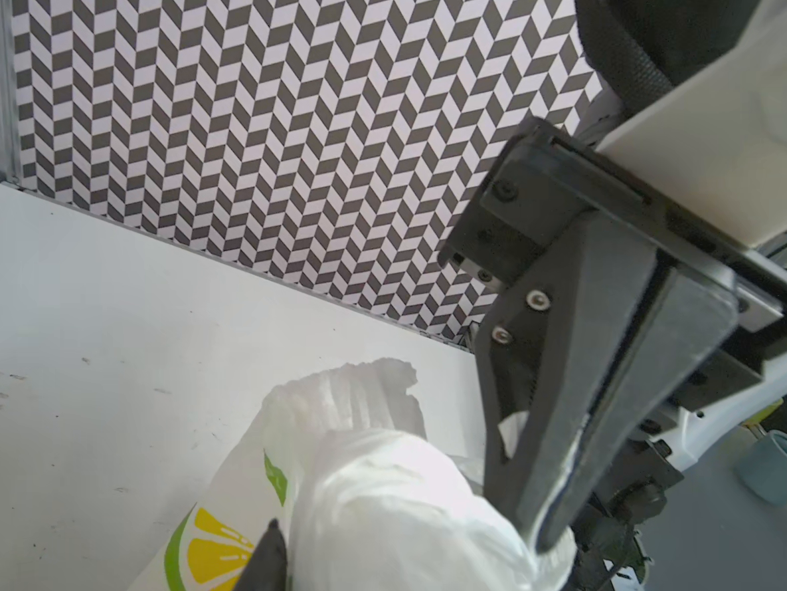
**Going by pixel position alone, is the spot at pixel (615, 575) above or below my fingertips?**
Below.

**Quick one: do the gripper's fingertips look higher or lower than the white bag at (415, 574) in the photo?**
Higher.

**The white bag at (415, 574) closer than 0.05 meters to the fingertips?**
Yes.

